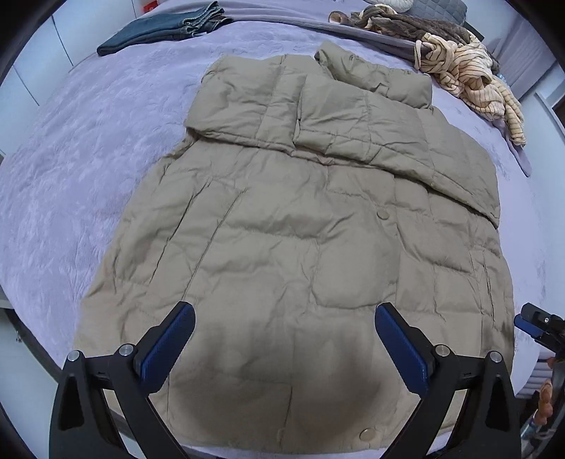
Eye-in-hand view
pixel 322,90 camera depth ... 0.249m
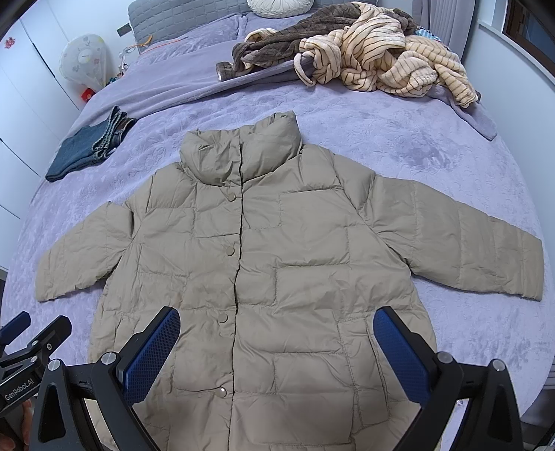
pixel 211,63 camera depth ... 0.696m
